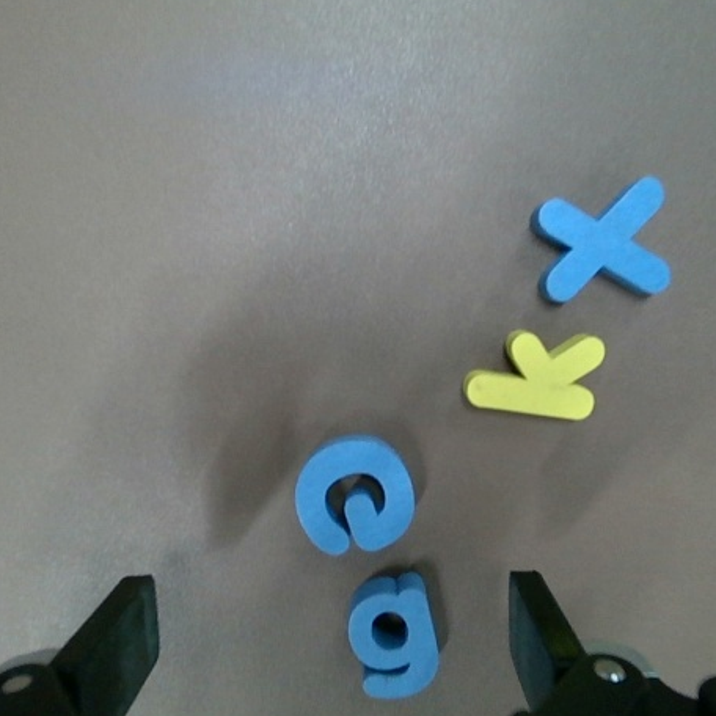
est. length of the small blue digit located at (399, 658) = 3 cm.
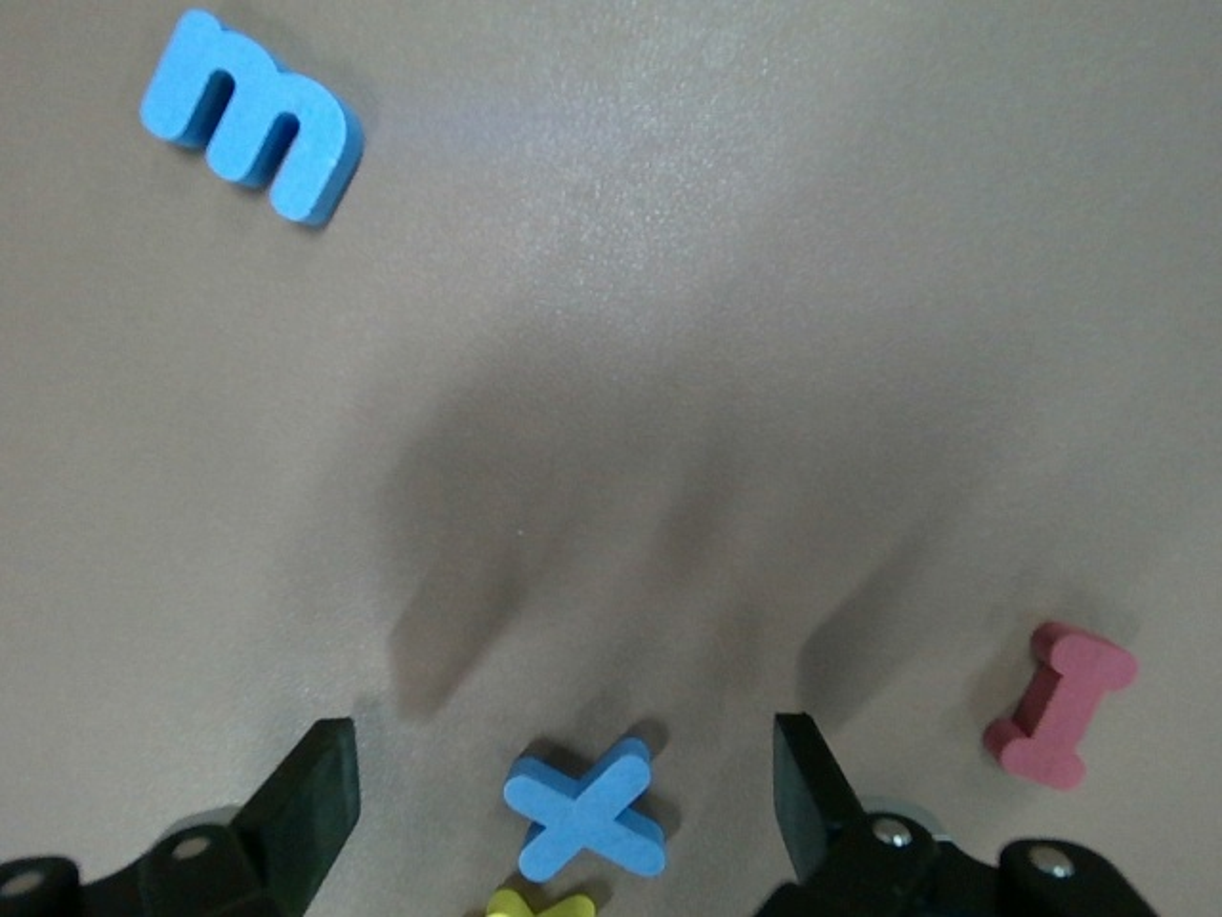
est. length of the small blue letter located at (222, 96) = 4 cm.
